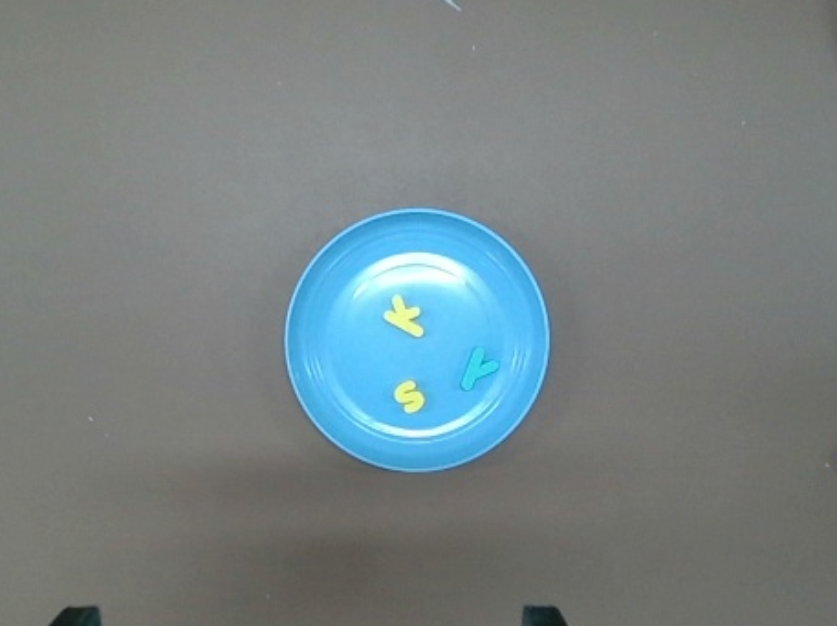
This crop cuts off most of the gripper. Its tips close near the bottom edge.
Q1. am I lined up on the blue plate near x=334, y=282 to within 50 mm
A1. no

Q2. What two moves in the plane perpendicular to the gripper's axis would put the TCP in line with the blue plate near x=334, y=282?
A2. Move the gripper 9 mm to the left and 83 mm up.

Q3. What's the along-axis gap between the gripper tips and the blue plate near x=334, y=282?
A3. 389 mm along the approach axis.

